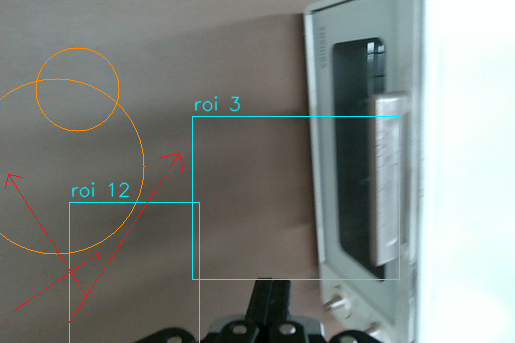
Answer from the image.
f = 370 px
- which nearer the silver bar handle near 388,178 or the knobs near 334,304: the silver bar handle
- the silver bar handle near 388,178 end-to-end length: 133 millimeters
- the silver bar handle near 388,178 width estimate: 27 millimeters
